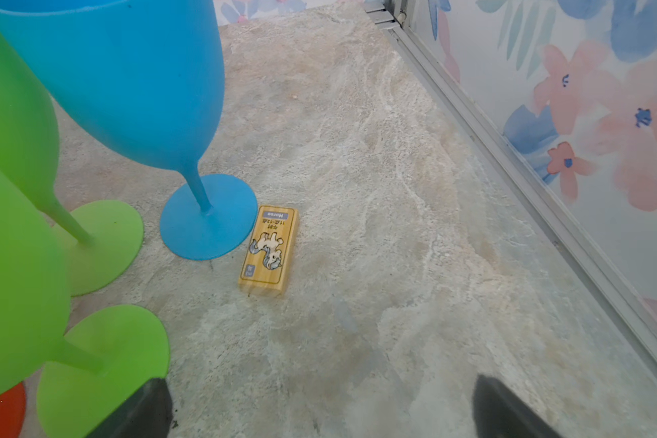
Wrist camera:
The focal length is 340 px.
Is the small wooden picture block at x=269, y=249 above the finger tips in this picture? yes
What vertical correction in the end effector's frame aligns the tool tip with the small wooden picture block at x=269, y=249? down: 43 mm
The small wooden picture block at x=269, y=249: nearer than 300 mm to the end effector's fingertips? yes
